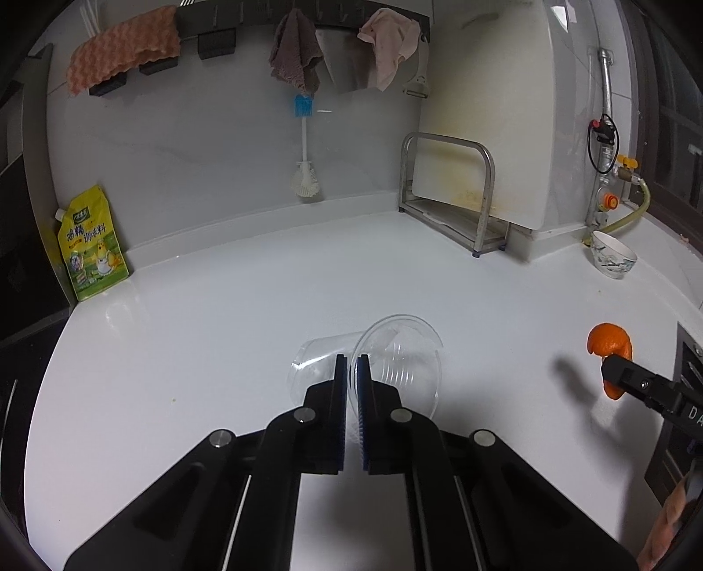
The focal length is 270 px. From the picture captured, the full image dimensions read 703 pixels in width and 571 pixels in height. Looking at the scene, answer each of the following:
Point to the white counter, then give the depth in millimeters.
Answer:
(219, 316), 274 millimeters

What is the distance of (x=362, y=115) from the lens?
398 mm

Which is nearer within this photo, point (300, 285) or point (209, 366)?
point (209, 366)

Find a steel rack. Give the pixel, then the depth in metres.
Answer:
(456, 197), 0.386 metres

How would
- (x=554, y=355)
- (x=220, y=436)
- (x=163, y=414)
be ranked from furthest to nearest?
1. (x=554, y=355)
2. (x=163, y=414)
3. (x=220, y=436)

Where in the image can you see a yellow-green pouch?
(89,250)

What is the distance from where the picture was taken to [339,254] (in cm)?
38.2

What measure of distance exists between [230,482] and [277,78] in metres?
0.398

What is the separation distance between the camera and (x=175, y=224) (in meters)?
0.374

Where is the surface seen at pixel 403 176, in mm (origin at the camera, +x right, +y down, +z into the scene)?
(101, -230, 484)

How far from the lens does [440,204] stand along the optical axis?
0.473 meters

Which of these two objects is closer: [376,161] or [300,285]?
[300,285]

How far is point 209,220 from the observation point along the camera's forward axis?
39.9cm

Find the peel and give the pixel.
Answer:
(608, 347)

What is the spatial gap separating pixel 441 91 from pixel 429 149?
4.54 inches

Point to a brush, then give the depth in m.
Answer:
[303,145], 0.390 m

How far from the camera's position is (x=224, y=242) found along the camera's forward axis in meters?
0.424

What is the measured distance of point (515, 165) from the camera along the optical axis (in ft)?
0.912

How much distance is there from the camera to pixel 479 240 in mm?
361

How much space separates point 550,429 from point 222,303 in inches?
14.05

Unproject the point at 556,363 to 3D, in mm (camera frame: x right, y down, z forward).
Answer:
(206, 69, 208)

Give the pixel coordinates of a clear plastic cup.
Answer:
[398, 366]

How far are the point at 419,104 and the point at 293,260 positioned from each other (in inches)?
15.11
